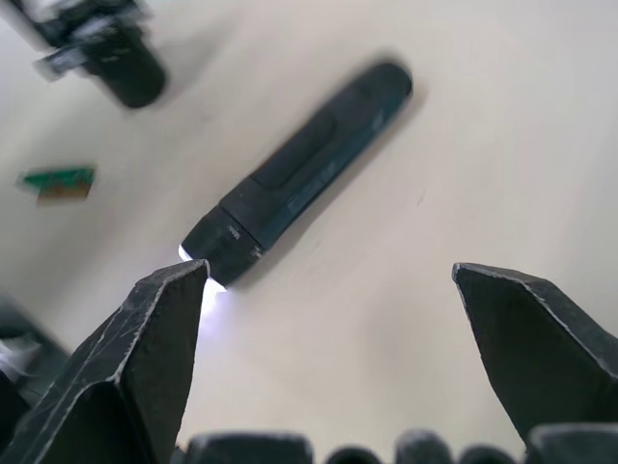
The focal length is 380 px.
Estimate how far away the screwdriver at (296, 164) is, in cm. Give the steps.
Actual span ≈ 3.6 cm
Endpoints: (279, 147), (323, 191)
Span in pixels = sqrt((323 - 279)^2 + (191 - 147)^2) = 62 px
Distance = focal length * actual span / span in pixels = 380 * 3.6 / 62 = 22.1 cm
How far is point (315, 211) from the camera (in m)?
0.217
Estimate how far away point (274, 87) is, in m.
0.256
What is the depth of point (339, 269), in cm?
20.0
